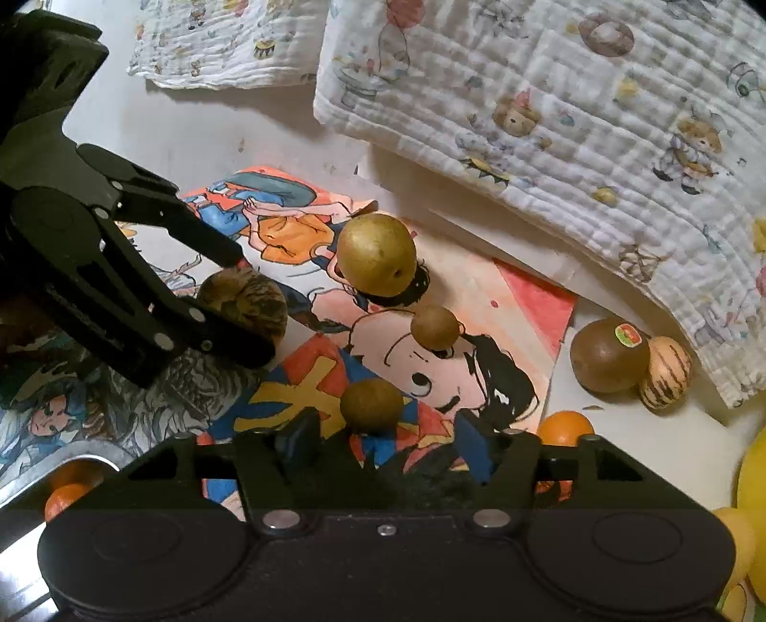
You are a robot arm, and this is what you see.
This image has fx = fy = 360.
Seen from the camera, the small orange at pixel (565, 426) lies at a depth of 6.3 in.
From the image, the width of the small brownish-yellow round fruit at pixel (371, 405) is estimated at 1.2 in.
